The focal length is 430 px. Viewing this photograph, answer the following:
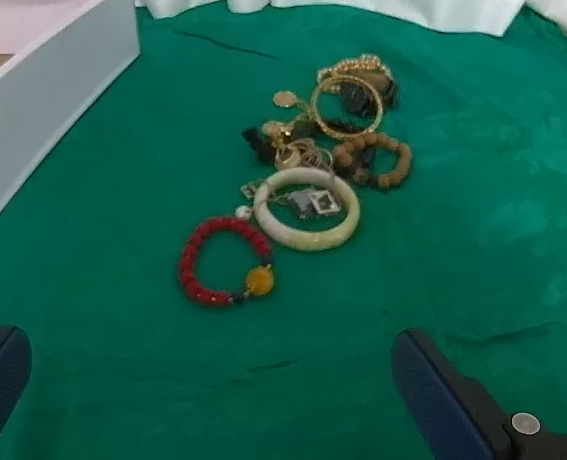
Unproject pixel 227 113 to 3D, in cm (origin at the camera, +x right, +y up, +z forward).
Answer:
(-5.3, 11.3, 40.4)

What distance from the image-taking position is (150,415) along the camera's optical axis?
20.6cm

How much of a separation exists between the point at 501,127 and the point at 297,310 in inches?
12.80

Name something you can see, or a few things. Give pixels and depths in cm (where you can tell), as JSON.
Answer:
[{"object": "pale bangle", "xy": [307, 210]}, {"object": "red bead bracelet", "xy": [225, 260]}, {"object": "bench", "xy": [527, 234], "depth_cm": 32.2}, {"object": "gold bangle", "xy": [350, 105]}]

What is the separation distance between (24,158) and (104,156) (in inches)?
2.81

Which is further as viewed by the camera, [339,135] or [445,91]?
[445,91]

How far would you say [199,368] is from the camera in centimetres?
22.9

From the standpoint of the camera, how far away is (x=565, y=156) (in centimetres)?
40.5

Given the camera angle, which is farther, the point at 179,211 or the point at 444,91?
the point at 444,91

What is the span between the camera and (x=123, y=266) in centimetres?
27.2

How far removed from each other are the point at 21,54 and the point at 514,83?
58.0cm

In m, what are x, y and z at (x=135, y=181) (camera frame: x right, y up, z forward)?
(-0.118, 0.039, 0.329)

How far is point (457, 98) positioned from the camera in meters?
0.453

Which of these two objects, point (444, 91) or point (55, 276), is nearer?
point (55, 276)

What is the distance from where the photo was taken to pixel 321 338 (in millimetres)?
250

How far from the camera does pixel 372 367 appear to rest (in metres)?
0.238

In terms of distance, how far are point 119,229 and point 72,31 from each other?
0.200m

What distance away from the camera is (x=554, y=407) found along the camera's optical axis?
0.727 ft
